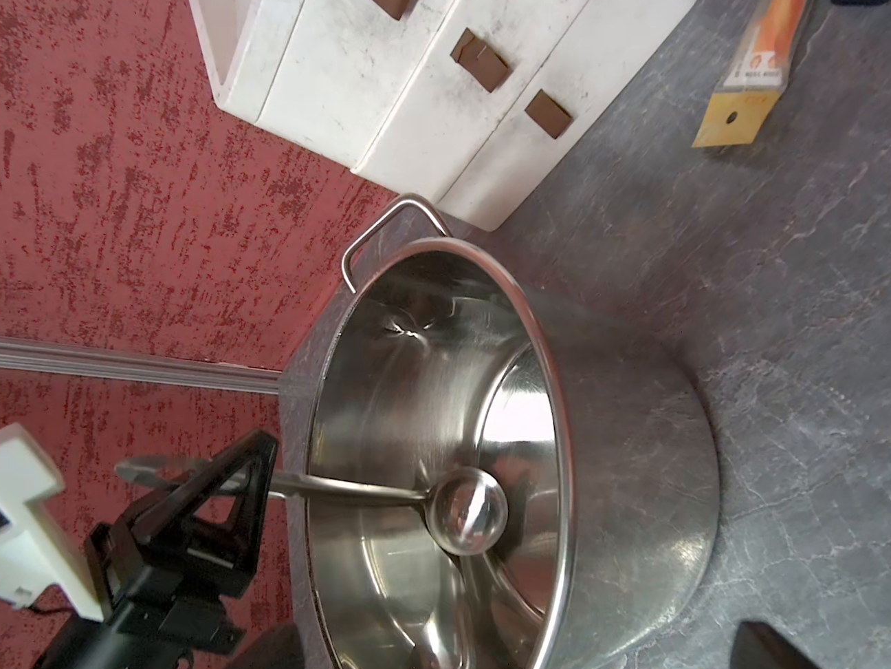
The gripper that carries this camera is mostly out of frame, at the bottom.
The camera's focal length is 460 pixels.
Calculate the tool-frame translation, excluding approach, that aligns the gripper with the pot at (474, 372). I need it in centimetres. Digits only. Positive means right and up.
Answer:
-3.5, -8.2
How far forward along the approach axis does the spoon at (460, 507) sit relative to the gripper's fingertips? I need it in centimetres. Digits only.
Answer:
24.9
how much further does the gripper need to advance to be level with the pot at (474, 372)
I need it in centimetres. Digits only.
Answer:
31.1
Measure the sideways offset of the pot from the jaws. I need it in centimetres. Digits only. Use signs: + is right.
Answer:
-3.5
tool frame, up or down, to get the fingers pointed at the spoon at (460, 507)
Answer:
down
